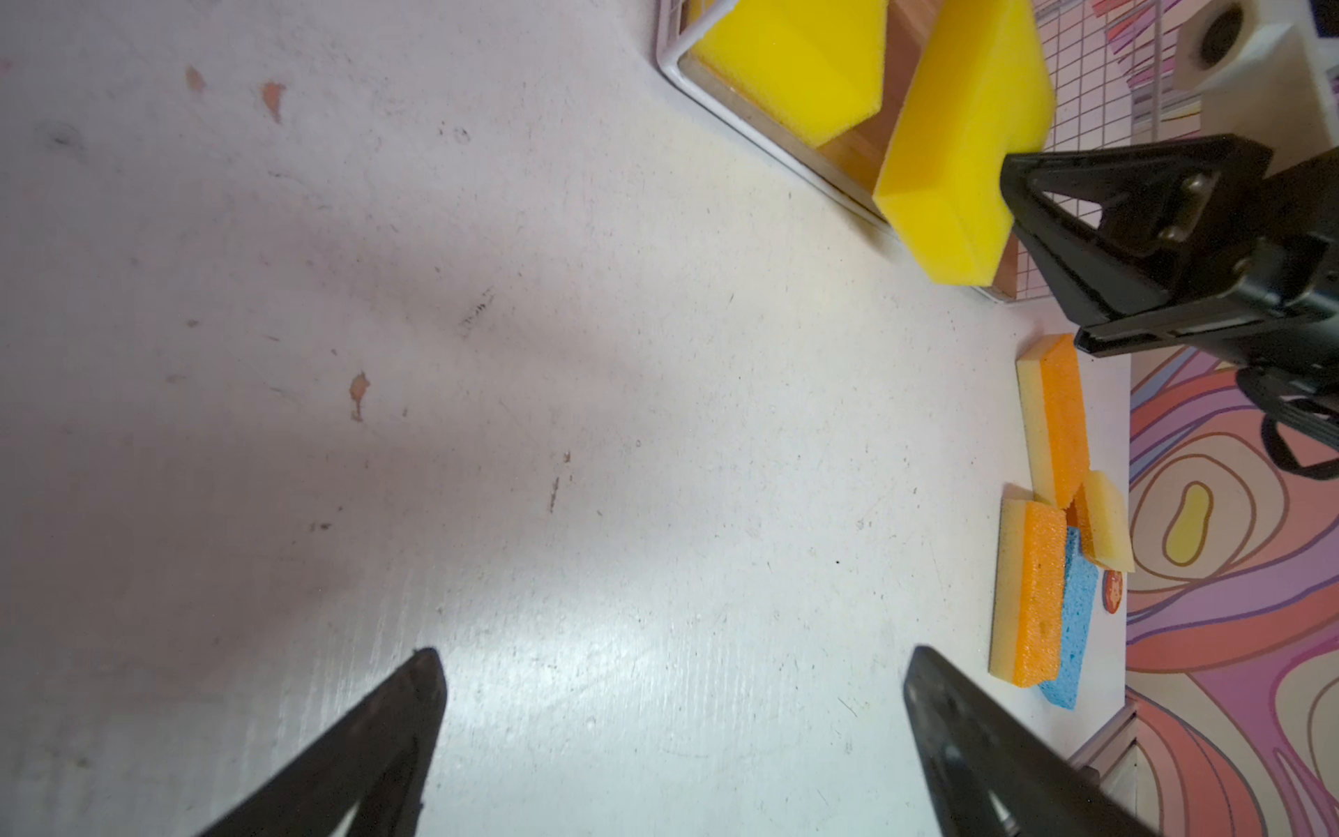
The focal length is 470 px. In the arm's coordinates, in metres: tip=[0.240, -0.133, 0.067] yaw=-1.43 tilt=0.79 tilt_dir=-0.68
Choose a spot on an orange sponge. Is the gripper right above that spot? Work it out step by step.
Orange sponge: pixel (1048, 367)
Spot straight below the gripper: (552, 596)
Offset right in the image ≈ 0.378 m
Offset up in the image ≈ 0.089 m
Image right, in the arm's axes = (cos(yaw), sin(yaw)) = (cos(-1.43), sin(-1.43)) = (0.140, -0.990)
Image up, in the arm's axes = (-sin(yaw), cos(yaw)) = (0.990, 0.140)
Move = offset right · image right + offset up · image up = 0.378 · (0.140, -0.990) + 0.089 · (0.990, 0.140) = (0.141, -0.362) m
Goal = tip + move = (0.240, -0.133) + (0.141, -0.362) = (0.381, -0.495) m
Distance to move = √(0.141² + (-0.362)²) = 0.388 m
Lined up (within 0.02 m)? 0.388 ≥ 0.02, so no
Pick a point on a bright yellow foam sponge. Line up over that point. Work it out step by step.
Bright yellow foam sponge: pixel (978, 111)
Spot straight below the gripper: (552, 596)
Offset right in the image ≈ 0.146 m
Offset up in the image ≈ 0.163 m
Image right, in the arm's axes = (cos(yaw), sin(yaw)) = (cos(-1.43), sin(-1.43)) = (0.140, -0.990)
Image up, in the arm's axes = (-sin(yaw), cos(yaw)) = (0.990, 0.140)
Move = offset right · image right + offset up · image up = 0.146 · (0.140, -0.990) + 0.163 · (0.990, 0.140) = (0.182, -0.122) m
Goal = tip + move = (0.240, -0.133) + (0.182, -0.122) = (0.422, -0.255) m
Distance to move = √(0.182² + (-0.122)²) = 0.219 m
Lined up already (within 0.02 m)? 0.219 ≥ 0.02, so no
